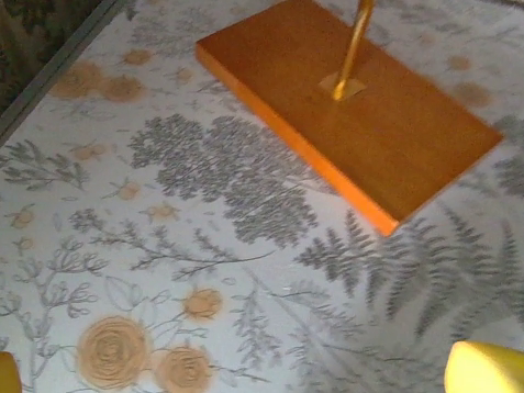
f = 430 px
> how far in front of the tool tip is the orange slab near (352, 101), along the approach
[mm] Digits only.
252
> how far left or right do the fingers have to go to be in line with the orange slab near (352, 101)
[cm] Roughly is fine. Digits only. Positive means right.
+9
